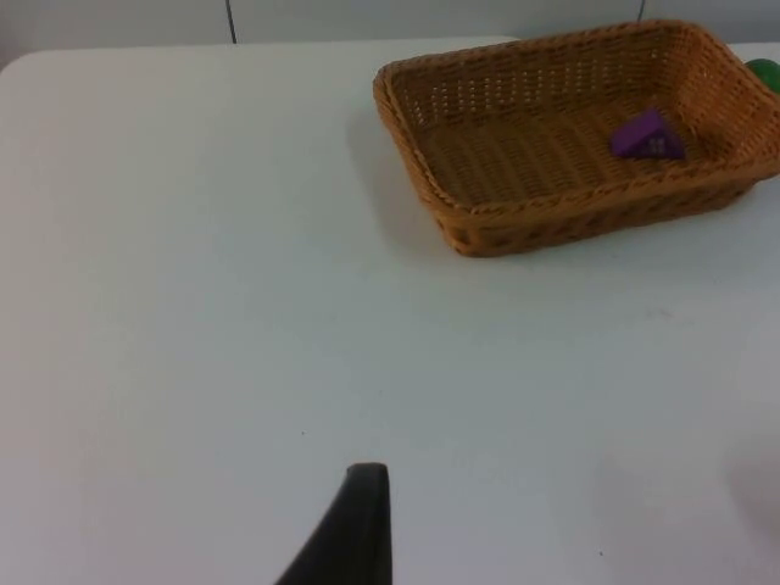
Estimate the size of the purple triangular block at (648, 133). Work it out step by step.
Physical span: about 4.9 cm
Edges: (615, 132), (677, 134)
Apparent span = sqrt((677 - 615)^2 + (134 - 132)^2) = 62 px
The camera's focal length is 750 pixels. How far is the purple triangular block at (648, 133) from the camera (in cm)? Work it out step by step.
Distance = focal length * physical span / apparent span = 750 * 4.9 / 62 = 59.3 cm
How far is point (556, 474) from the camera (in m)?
0.44
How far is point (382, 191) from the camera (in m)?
0.61
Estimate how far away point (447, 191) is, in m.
0.60
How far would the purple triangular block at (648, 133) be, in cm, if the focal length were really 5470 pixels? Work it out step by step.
Distance = focal length * physical span / apparent span = 5470 * 4.9 / 62 = 432.3 cm
